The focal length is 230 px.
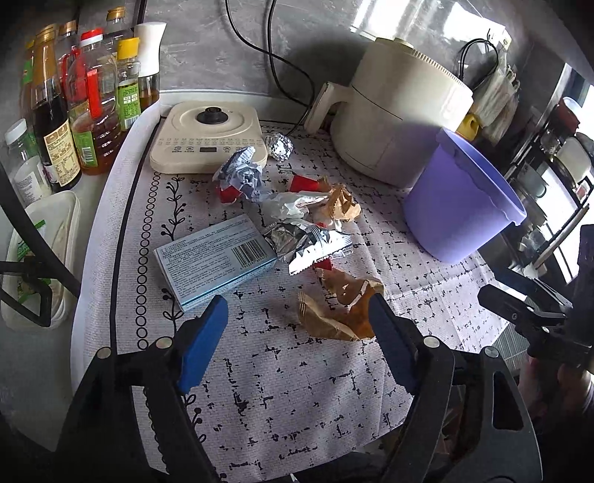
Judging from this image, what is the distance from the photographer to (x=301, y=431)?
5.68 inches

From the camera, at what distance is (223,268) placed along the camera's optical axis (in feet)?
0.645

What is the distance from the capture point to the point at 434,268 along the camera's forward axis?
0.315 m

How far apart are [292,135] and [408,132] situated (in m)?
0.226

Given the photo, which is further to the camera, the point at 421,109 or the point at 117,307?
the point at 421,109

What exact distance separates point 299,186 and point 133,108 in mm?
303

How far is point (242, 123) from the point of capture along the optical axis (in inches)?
13.97

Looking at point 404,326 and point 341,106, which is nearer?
point 404,326

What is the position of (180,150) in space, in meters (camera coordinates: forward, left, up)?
(0.271, 0.160, 0.121)

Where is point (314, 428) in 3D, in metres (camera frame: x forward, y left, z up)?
(0.147, -0.015, -0.165)

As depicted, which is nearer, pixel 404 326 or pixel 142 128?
pixel 404 326

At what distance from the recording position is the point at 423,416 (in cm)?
4.1

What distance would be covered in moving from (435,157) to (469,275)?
23.1 centimetres

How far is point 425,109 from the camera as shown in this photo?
27.8 centimetres

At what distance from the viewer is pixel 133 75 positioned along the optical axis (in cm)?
21.7

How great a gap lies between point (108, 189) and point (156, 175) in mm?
84

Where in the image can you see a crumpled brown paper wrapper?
(342, 308)

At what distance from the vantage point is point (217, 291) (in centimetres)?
19.4
